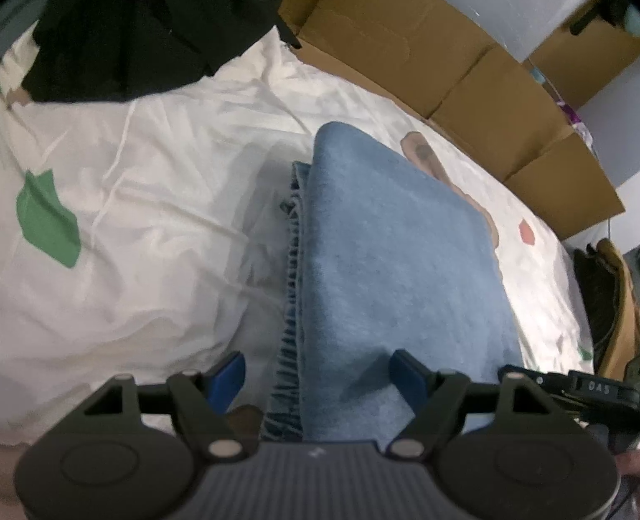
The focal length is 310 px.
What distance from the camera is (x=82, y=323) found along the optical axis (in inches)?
4.92

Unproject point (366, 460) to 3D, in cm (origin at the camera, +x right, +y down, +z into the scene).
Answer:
(0.9, 4.0, 5.3)

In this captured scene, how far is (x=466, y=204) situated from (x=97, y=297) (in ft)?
0.989

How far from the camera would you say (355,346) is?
132 mm

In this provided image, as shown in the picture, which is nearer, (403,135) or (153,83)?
(153,83)

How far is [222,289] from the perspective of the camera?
0.586ft

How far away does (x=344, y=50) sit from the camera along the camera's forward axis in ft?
1.546

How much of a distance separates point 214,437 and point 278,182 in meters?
0.204

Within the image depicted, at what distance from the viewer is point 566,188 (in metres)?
0.470

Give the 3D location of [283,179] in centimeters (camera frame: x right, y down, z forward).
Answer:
(-2.9, -6.4, 24.0)

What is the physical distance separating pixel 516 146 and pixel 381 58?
29.9 centimetres

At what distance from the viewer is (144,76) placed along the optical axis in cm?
19.2

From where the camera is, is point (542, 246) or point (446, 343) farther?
point (542, 246)

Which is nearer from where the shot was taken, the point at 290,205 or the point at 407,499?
the point at 407,499

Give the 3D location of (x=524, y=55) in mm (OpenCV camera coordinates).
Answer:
(389, -403, 397)

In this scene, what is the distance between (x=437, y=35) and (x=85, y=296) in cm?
57.7

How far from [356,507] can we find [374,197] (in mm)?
171

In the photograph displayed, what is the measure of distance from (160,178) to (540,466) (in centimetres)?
23.2

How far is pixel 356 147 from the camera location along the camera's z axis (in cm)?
20.2

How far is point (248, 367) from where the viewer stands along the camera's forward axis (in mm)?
167

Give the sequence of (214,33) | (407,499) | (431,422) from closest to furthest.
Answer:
(407,499) < (431,422) < (214,33)

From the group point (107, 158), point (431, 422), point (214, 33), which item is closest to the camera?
point (431, 422)

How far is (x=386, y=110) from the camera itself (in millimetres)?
388
